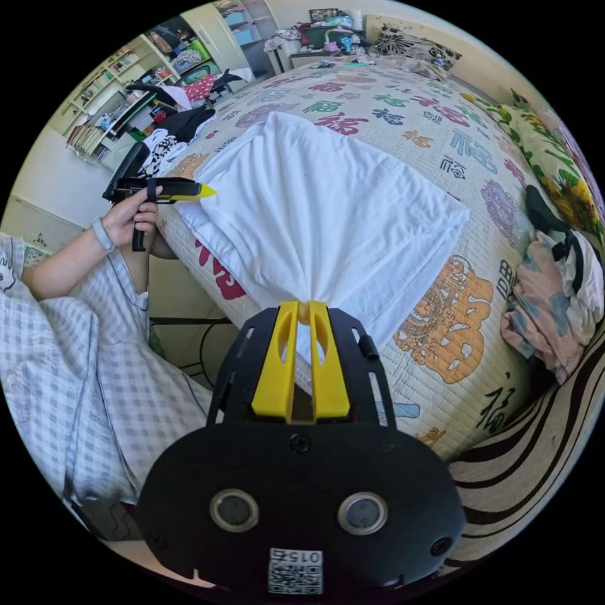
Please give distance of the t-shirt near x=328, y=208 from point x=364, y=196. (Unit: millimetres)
That's roughly 60mm.
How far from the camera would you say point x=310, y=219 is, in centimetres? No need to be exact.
The camera is 23cm from point x=310, y=219.
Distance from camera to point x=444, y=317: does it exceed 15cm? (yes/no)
Yes.
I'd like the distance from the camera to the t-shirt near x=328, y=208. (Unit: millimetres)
It's 230mm away.
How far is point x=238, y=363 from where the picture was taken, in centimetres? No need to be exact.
I'd estimate 8cm.
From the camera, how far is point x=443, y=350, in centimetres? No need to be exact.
It's 18cm away.
